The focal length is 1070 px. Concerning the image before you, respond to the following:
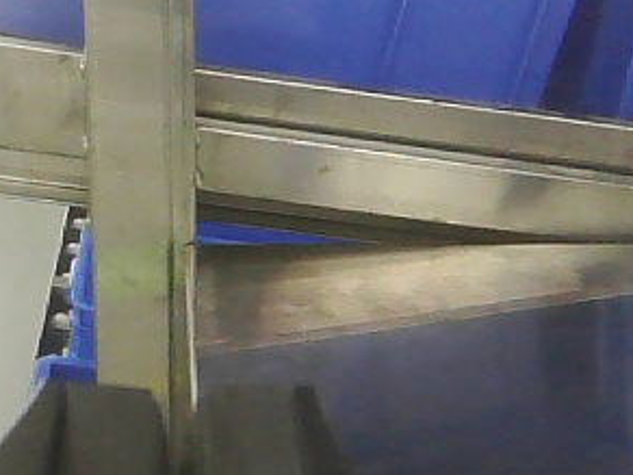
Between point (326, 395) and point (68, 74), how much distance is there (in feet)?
0.868

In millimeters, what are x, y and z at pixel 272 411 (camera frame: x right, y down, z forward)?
(-4, 17, 105)

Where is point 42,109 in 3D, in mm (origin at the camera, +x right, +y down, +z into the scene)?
(-163, -77, 626)

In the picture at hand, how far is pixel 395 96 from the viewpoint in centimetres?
68.2

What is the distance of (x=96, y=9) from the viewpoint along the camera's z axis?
0.570 m

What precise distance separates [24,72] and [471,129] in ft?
0.914

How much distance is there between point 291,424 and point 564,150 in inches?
24.85

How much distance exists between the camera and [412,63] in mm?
738

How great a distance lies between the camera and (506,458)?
0.413 metres

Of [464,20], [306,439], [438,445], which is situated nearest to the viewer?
[306,439]

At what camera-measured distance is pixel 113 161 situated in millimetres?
595

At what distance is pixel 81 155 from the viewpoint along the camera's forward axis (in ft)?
2.090

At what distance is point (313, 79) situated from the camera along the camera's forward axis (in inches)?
28.10

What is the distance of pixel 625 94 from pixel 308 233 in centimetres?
24.9

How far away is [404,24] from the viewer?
28.65 inches

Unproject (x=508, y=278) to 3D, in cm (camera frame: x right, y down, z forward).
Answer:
(10.2, 2.2, 60.6)

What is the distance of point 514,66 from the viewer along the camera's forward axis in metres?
0.755

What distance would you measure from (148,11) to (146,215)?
116 mm

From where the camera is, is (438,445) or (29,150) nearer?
(438,445)

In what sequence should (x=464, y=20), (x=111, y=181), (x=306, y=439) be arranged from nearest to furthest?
(x=306, y=439), (x=111, y=181), (x=464, y=20)

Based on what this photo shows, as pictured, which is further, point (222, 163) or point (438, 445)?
point (222, 163)

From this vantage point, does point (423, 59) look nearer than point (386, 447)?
No

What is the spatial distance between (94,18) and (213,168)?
0.359 feet
